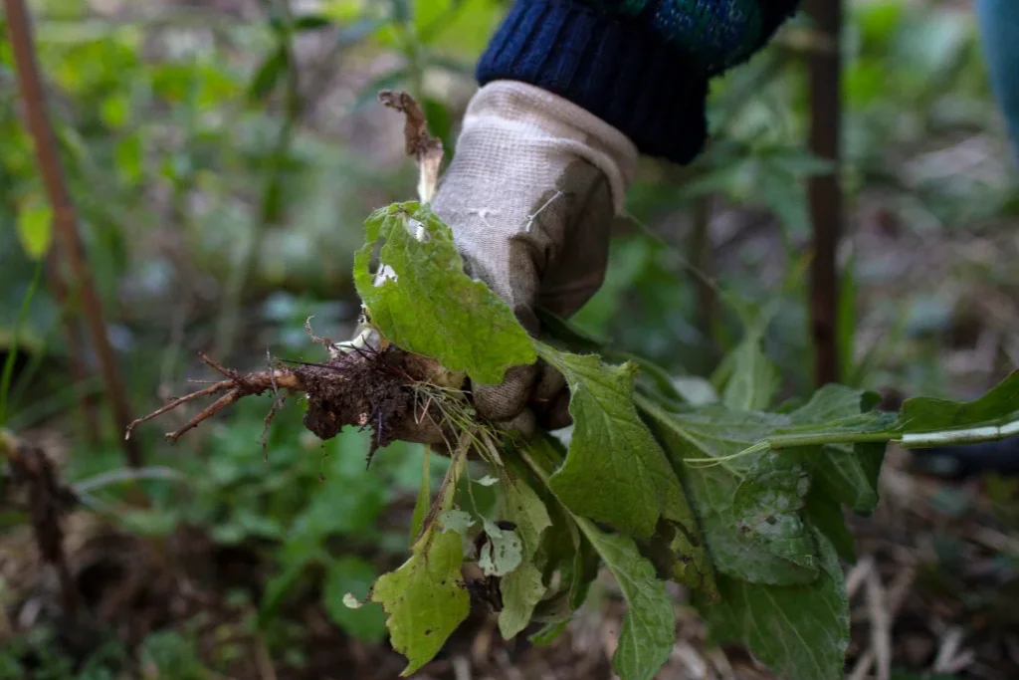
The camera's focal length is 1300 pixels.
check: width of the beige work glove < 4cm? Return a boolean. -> false
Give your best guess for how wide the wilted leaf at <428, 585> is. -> In reality, the wilted leaf at <428, 585> is 4.1cm wide.
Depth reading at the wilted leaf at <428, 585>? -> Along the camera's viewing axis, the wilted leaf at <428, 585> is 60.3cm out.
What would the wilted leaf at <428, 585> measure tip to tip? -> Based on the photo, the length of the wilted leaf at <428, 585> is estimated at 10.7cm.
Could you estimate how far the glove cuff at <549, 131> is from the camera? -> The range from the camera to the glove cuff at <549, 131> is 66.1cm.
